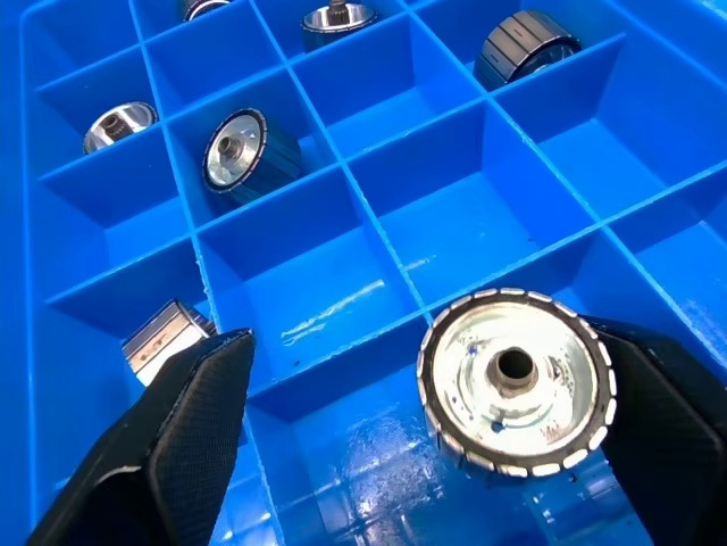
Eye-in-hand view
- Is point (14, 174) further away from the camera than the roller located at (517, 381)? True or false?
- True.
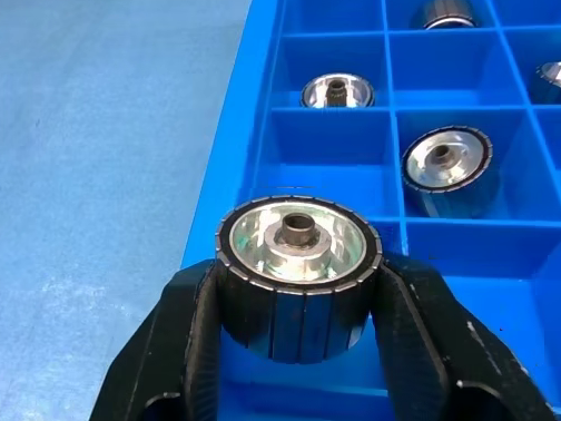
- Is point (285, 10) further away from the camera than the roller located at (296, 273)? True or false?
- True.
